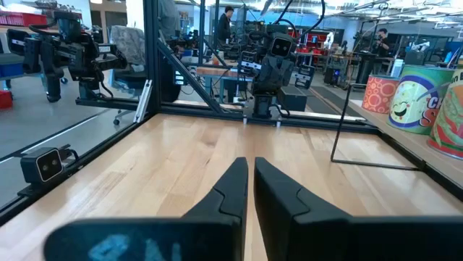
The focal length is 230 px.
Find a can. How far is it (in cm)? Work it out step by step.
Pixel: (425, 80)
Edges: (407, 130), (429, 67)
Size in the image = √((429 − 407)² + (130 − 67)²) = 67 px
Actual size ≈ 8.5 cm
Distance from the camera = focal length × actual size ÷ size in the image = 230 × 8.5 ÷ 67 = 29.2 cm
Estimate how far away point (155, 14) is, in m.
0.70
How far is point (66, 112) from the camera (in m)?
2.88
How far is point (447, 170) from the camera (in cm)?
23.2
